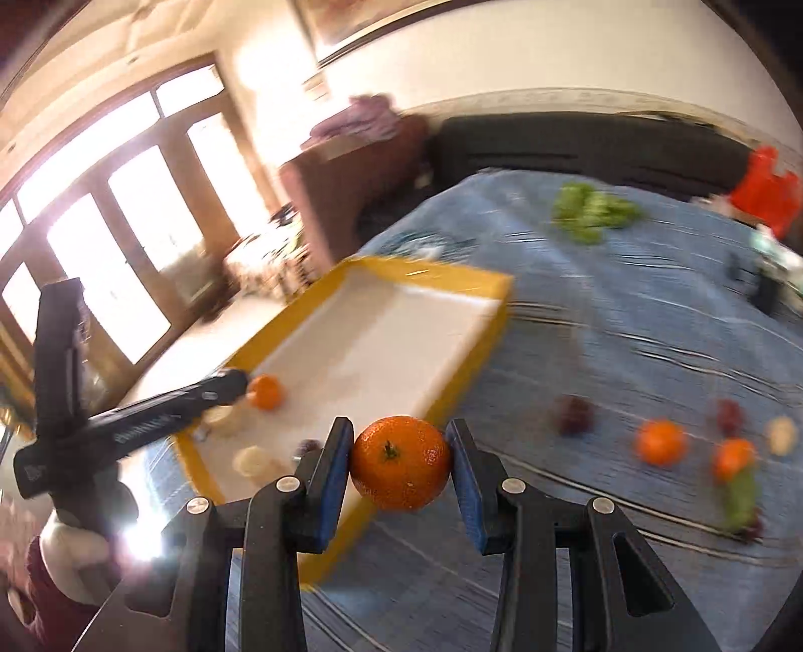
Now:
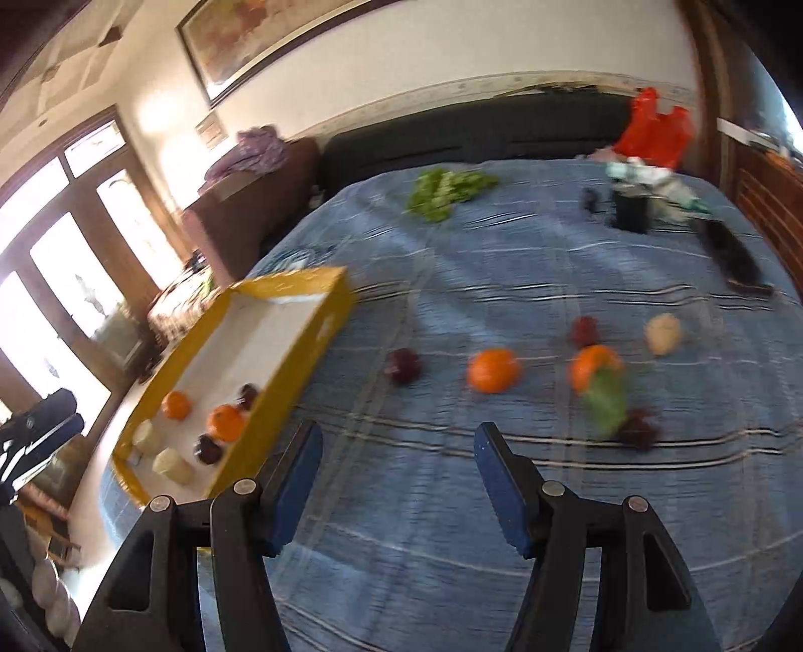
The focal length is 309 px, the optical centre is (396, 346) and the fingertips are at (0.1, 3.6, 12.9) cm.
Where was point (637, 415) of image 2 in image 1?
[755, 513]
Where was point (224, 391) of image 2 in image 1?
[334, 386]
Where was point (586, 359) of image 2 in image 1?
[733, 450]
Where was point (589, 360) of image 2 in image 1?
[735, 453]
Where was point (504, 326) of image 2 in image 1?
[664, 391]
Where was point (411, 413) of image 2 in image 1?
[576, 471]
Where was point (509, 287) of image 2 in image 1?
[668, 347]
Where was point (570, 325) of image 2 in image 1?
[717, 406]
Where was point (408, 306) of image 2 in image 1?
[573, 340]
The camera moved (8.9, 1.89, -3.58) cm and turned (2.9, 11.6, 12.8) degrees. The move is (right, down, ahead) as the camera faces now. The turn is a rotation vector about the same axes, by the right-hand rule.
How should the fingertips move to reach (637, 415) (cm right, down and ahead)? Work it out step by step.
In image 1: (755, 513)
Lens distortion: too large to triangulate
Depth ≈ 14.2 cm
Right of the camera ≈ 14.6 cm
Down from the camera ≈ 4.2 cm
From the fingertips = (right, down, depth) - fingertips = (14.6, 4.2, 14.2) - (0.1, 3.6, 12.9) = (14.5, 0.6, 1.3) cm
Would the fingertips close on that exact spot? no
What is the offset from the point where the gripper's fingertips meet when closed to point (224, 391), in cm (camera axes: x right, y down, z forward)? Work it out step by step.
In image 1: (334, 386)
Lens distortion: too large to triangulate
Depth ≈ 30.9 cm
Right of the camera ≈ -19.6 cm
Down from the camera ≈ 5.1 cm
From the fingertips = (right, down, depth) - fingertips = (-19.6, 5.1, 30.9) - (0.1, 3.6, 12.9) = (-19.7, 1.5, 18.0) cm
Would the fingertips close on that exact spot? no
